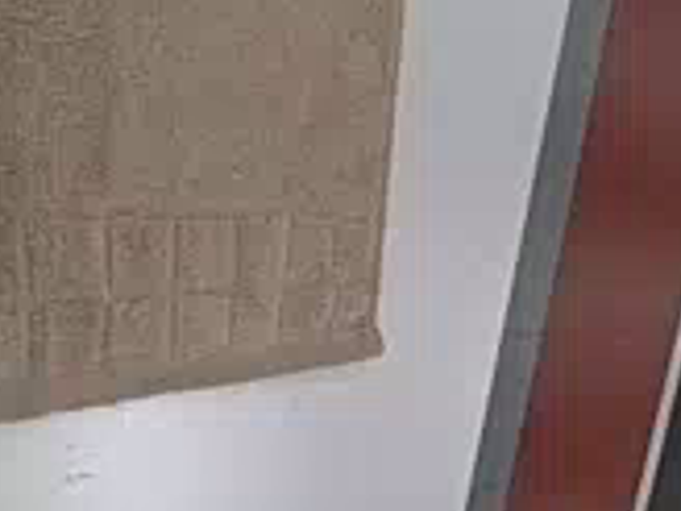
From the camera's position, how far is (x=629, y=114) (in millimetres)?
2358

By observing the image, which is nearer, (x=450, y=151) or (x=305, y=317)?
(x=305, y=317)

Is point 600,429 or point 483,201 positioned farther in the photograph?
point 600,429

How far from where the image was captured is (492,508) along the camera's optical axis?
2.242 m

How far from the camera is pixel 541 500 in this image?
244.3 cm

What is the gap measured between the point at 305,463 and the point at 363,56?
18.5 cm

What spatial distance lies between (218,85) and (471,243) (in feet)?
0.627

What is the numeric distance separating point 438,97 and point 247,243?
0.434 feet

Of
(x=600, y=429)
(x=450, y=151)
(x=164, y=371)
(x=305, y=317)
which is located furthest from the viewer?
(x=600, y=429)

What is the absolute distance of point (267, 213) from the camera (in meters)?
0.369

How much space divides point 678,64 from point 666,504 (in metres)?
1.536

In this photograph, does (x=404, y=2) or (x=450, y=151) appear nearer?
(x=404, y=2)

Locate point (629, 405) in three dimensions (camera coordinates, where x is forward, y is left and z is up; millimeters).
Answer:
(2733, -860, -451)

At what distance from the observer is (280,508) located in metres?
0.410

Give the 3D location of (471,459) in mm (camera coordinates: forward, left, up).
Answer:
(520, -75, -118)

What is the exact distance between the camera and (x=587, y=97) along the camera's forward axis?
2188mm

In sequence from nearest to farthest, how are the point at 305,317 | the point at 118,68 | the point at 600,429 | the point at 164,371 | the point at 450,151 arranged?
1. the point at 118,68
2. the point at 164,371
3. the point at 305,317
4. the point at 450,151
5. the point at 600,429

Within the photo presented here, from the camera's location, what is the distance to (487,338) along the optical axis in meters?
0.511

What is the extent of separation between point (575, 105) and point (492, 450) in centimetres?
83.4

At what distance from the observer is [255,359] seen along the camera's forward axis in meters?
0.377

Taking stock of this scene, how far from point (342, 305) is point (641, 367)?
2518 millimetres

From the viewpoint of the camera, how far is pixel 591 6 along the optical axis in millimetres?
2115

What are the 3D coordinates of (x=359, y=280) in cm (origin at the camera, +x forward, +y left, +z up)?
(41.8, -0.8, -1.2)
